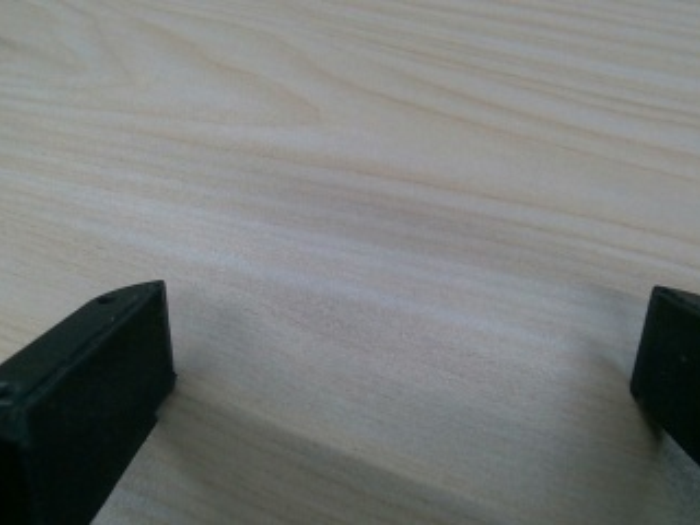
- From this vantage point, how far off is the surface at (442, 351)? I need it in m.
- 0.102m.
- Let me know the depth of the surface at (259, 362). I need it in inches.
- 4.0in.
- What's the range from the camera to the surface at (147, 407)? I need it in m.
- 0.078m.
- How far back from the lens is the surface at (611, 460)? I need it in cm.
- 9.2cm.
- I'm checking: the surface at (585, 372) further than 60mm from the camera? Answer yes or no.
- Yes.
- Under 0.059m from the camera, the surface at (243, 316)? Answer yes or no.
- No.
